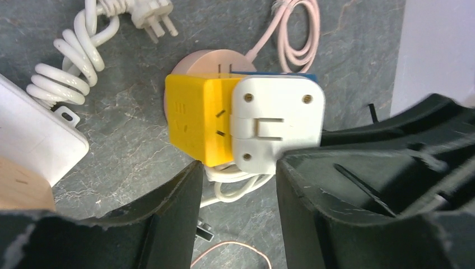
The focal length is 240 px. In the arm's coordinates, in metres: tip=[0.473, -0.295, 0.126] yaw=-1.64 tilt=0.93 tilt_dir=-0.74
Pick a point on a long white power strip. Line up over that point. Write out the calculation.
Long white power strip: at (43, 144)
Spot straight below the gripper: (219, 158)
Error right in the picture: about -0.091 m
Error up in the picture: about 0.014 m
Picture right, in the arm's axes = (cos(yaw), sin(yaw)) = (cos(-1.64), sin(-1.64)) = (-0.069, -0.998)
Picture up, in the arm's axes = (-sin(yaw), cos(yaw)) = (0.998, -0.069)
Move = error right * picture right + error up * picture up = -0.091 * (-0.069, -0.998) + 0.014 * (0.998, -0.069) = (0.020, 0.090) m
Target = tip + move = (0.473, -0.295) + (0.020, 0.090) = (0.493, -0.205) m
Length of the move = sqrt(0.020^2 + 0.090^2) = 0.092 m
Lined up before moving (within 0.02 m)? 0.092 >= 0.02, so no
